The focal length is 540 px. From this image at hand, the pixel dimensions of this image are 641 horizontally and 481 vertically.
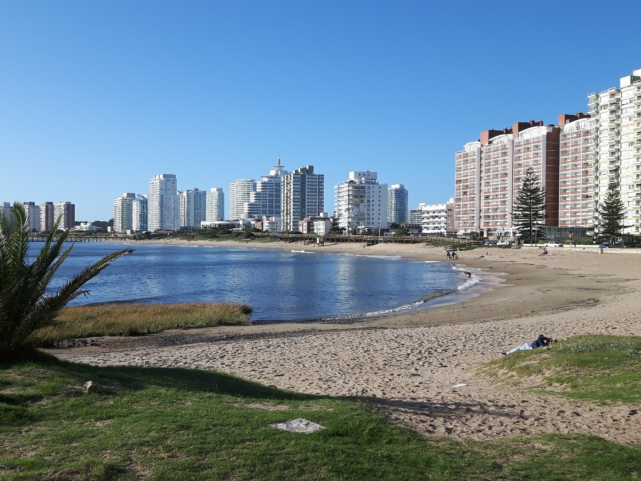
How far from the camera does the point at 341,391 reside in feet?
31.2

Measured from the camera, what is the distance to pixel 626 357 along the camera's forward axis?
9803 mm

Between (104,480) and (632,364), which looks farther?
(632,364)

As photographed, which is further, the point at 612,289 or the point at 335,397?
the point at 612,289

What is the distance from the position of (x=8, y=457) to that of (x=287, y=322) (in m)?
19.2

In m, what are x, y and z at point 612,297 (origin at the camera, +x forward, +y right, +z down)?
(26.93, 13.79, 2.73)

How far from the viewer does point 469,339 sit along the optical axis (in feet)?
52.4

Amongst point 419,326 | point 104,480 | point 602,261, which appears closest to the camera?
point 104,480

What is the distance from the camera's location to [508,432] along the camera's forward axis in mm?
6317

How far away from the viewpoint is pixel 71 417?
539 cm

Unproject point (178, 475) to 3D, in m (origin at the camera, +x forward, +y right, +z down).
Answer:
(4.06, -1.08, 1.78)

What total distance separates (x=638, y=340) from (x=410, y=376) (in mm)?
4458

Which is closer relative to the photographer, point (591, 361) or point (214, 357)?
point (591, 361)

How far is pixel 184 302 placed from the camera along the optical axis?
31525mm

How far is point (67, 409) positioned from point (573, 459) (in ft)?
16.5

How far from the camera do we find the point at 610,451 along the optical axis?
18.0 ft

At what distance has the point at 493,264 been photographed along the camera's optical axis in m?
60.8

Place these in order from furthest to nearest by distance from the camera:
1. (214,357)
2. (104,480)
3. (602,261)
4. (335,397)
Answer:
(602,261) → (214,357) → (335,397) → (104,480)

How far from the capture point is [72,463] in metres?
4.13

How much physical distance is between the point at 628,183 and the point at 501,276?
47106mm

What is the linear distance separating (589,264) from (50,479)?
5290 centimetres

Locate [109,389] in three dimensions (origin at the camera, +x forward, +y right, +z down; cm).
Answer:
(641, -255, 180)

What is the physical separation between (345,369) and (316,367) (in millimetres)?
646
